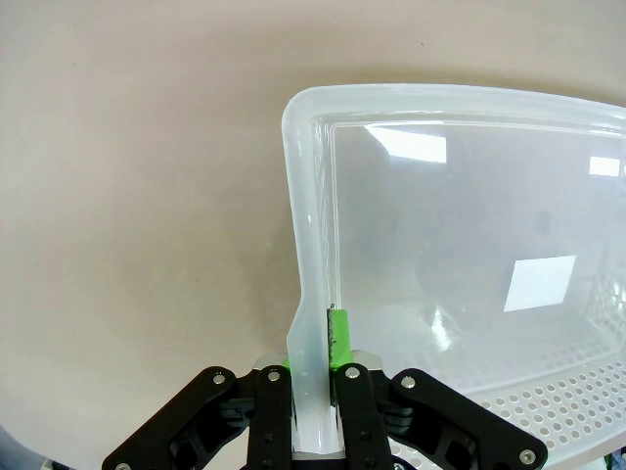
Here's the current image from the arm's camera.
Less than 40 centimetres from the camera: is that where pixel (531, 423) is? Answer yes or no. Yes.
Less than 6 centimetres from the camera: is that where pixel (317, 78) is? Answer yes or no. No.
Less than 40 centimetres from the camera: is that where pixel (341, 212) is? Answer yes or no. Yes.
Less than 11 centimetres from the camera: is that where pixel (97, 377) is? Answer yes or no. No.
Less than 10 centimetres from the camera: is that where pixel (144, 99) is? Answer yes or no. No.
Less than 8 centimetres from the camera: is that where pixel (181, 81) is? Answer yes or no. No.
